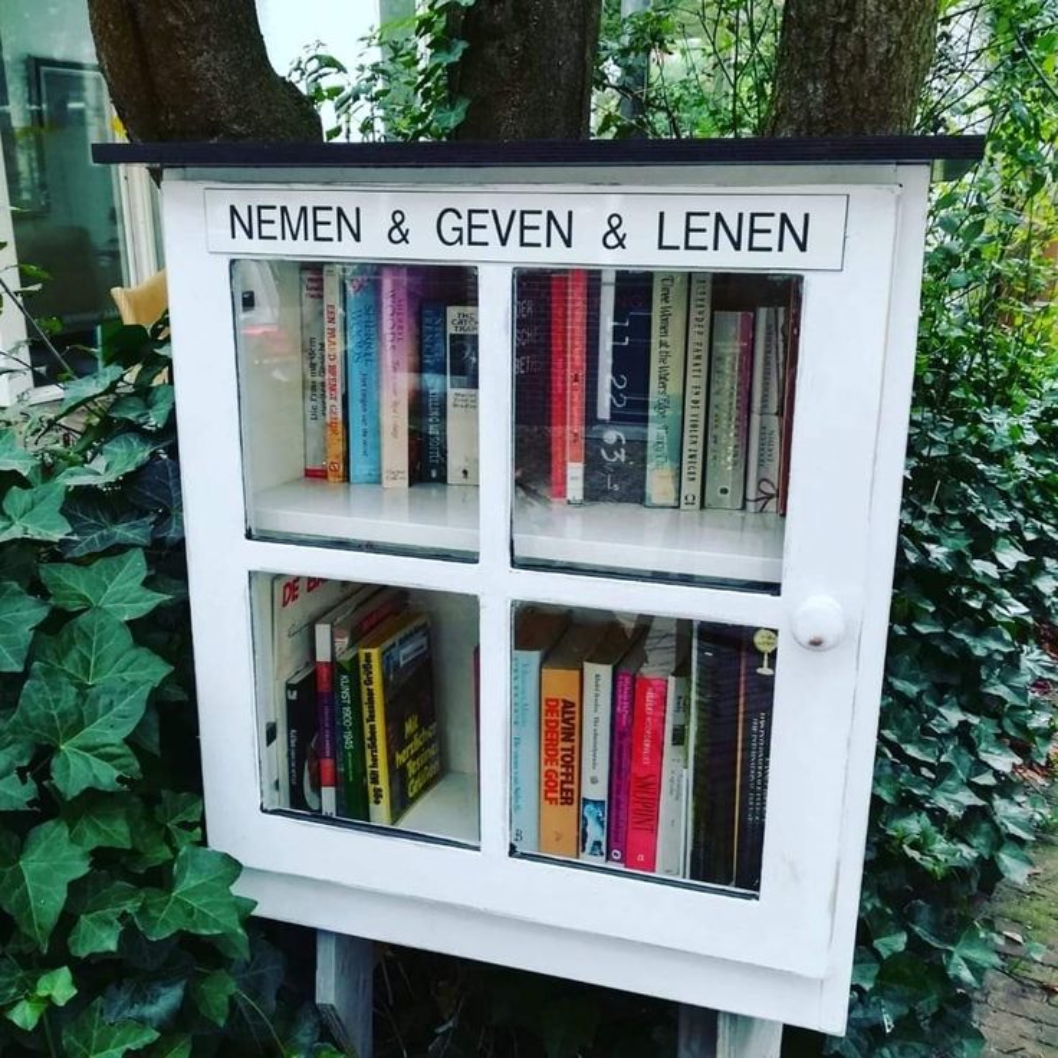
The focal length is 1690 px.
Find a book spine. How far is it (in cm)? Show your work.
Location: (695, 393)
Endpoints: (689, 508), (700, 272)
Apparent span = sqrt((700 - 689)^2 + (508 - 272)^2) = 236 px
True span: about 19.7 cm
Depth = focal length * true span / apparent span = 1690 * 19.7 / 236 = 141.1 cm
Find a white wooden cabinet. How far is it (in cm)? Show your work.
Location: (557, 542)
Endpoints: (485, 147), (636, 988)
Apparent span = sqrt((636 - 485)^2 + (988 - 147)^2) = 854 px
True span: about 70.0 cm
Depth = focal length * true span / apparent span = 1690 * 70.0 / 854 = 138.5 cm
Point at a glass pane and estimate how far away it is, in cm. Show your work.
Location: (654, 421)
Endpoints: (646, 272), (660, 574)
Apparent span = sqrt((660 - 646)^2 + (574 - 272)^2) = 302 px
True span: about 25.0 cm
Depth = focal length * true span / apparent span = 1690 * 25.0 / 302 = 139.9 cm
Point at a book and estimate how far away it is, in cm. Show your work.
Location: (649, 743)
Endpoints: (637, 870), (660, 617)
Apparent span = sqrt((660 - 637)^2 + (870 - 617)^2) = 254 px
True span: about 22.2 cm
Depth = focal length * true span / apparent span = 1690 * 22.2 / 254 = 147.7 cm
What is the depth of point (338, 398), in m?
1.505
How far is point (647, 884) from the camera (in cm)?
142.5
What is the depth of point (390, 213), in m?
1.350
